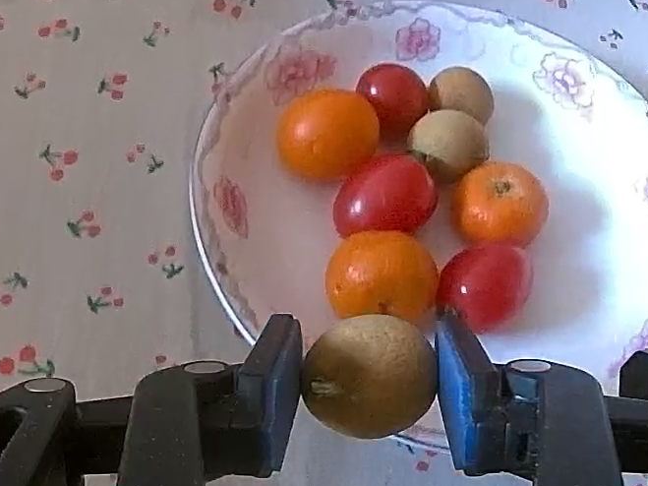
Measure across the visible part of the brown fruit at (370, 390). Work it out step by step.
Actual span ≈ 2.5 cm
Edges: (370, 315), (370, 439)
Apparent span = 439 - 315 = 124 px
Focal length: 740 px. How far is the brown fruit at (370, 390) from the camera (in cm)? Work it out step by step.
Depth = focal length * actual span / apparent span = 740 * 2.5 / 124 = 14.9 cm
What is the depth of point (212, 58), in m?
0.311
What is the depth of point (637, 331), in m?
0.242
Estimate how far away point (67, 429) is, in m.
0.087
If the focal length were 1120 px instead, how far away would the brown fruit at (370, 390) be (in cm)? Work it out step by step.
Depth = focal length * actual span / apparent span = 1120 * 2.5 / 124 = 22.6 cm
